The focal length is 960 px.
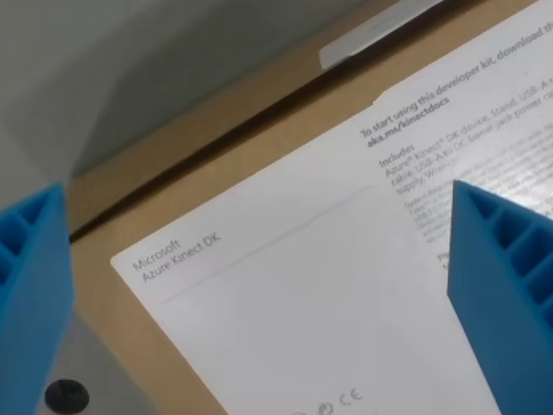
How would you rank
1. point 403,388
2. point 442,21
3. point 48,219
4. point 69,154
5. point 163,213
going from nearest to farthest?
1. point 48,219
2. point 442,21
3. point 163,213
4. point 403,388
5. point 69,154

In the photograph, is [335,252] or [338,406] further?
[338,406]

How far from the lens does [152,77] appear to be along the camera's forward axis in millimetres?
339

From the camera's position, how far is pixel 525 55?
0.277 m

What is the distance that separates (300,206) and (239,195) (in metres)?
0.019

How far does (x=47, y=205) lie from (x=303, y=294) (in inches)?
6.96

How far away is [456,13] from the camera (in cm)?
27.3

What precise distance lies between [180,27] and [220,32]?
14mm

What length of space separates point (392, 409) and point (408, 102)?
0.357 ft

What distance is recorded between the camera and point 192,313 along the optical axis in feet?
1.015

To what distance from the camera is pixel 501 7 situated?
0.891 ft

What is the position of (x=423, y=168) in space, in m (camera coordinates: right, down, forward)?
(0.044, -0.012, 0.291)

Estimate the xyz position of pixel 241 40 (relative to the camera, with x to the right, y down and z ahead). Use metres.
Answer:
(-0.012, -0.058, 0.335)

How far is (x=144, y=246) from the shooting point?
0.299 m

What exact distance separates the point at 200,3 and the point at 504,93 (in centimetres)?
11.0

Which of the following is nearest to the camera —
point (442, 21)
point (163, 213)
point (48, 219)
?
point (48, 219)

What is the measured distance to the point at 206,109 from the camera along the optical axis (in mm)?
330

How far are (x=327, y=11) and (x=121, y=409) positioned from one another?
0.185 metres

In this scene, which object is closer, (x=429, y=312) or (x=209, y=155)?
(x=209, y=155)

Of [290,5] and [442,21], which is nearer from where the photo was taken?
[442,21]

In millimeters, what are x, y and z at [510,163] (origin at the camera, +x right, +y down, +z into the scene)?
(70, -13, 291)

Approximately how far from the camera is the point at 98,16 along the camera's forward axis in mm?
330

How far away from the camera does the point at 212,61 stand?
337 mm
